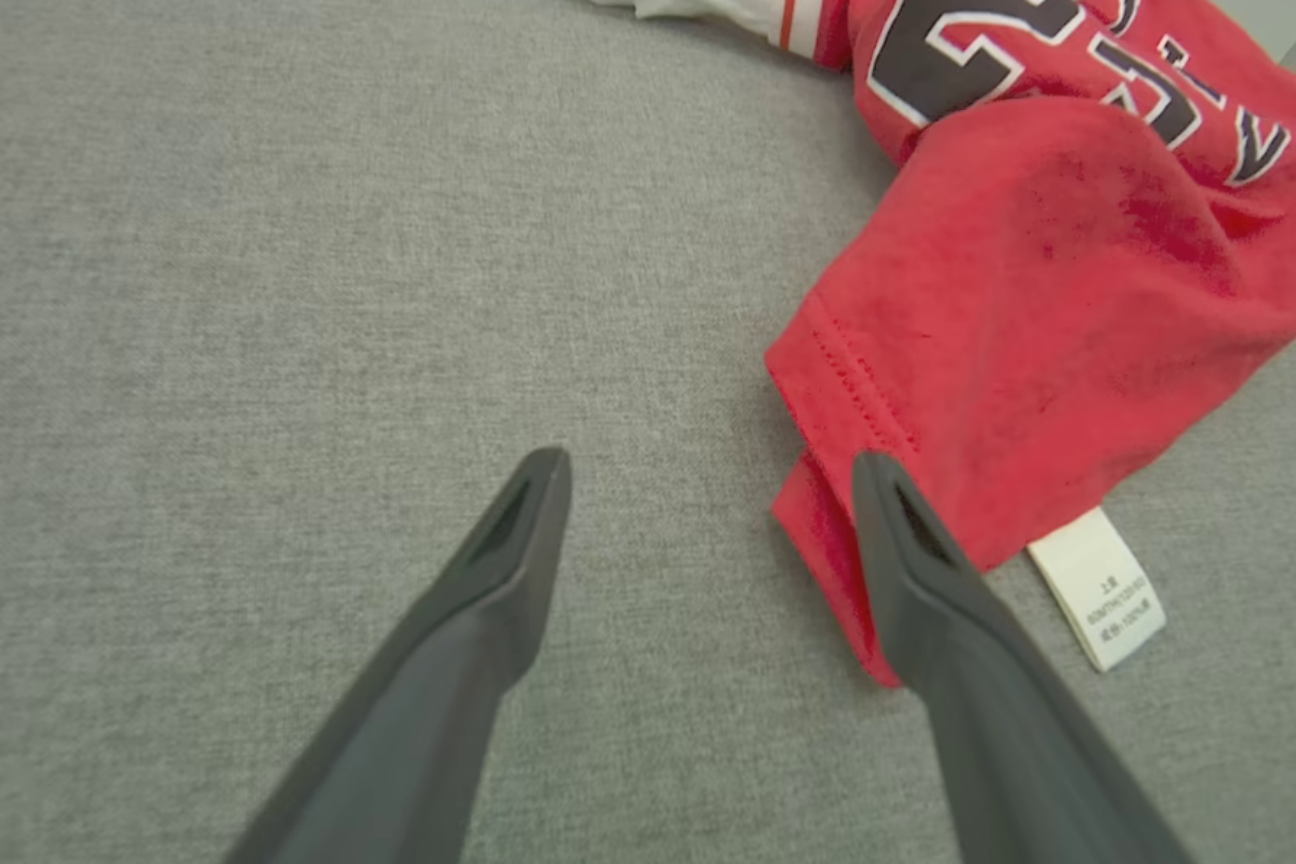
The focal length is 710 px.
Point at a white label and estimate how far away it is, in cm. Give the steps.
Position in the image: (1102, 588)
Opposite edges: (1064, 525), (1136, 651)
Size in pixels = sqrt((1136 - 1064)^2 + (651 - 525)^2) = 145 px
Real size: about 3.1 cm
Depth = focal length * real size / size in pixels = 710 * 3.1 / 145 = 15.2 cm
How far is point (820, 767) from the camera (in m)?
0.128
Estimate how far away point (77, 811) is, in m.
0.100
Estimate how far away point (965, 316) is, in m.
0.148
